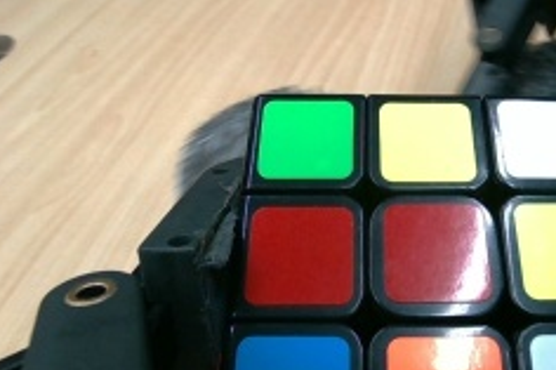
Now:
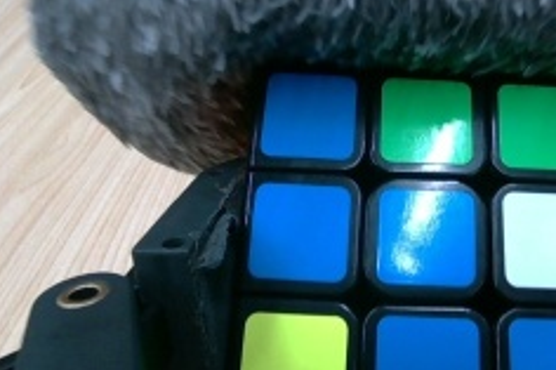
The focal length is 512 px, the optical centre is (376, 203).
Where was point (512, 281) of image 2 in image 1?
[531, 294]
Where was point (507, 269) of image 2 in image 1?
[525, 283]
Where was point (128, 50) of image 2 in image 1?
moved
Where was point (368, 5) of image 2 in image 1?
moved
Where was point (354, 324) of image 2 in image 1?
moved
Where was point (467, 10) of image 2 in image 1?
moved
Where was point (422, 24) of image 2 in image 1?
moved
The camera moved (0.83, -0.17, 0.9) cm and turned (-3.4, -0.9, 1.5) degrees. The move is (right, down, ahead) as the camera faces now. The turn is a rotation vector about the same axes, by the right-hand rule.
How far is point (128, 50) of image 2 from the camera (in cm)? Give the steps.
Match in image 1: it moved, so can't triangulate
Depth: about 9.3 cm
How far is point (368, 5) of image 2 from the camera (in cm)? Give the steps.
Match in image 1: it moved, so can't triangulate
Depth: about 8.9 cm
